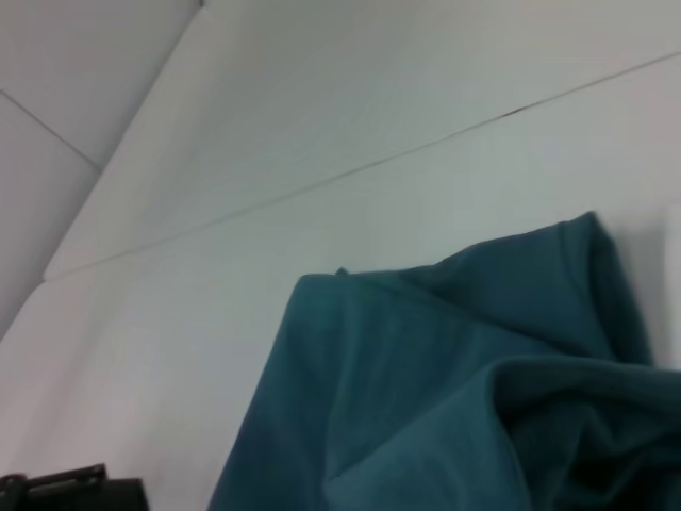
the surface at (192, 399) depth from viewpoint: 46.8 cm
the surface at (662, 210) depth: 30.5 cm
the surface at (147, 93) camera depth: 108.3 cm
distance from camera to the surface at (319, 267): 46.0 cm
camera range to the surface at (371, 178): 48.4 cm
direct distance the surface at (147, 93)–the surface at (638, 249): 95.0 cm
the surface at (638, 249) camera range: 30.1 cm
direct distance the surface at (319, 267)–the surface at (662, 210): 22.9 cm
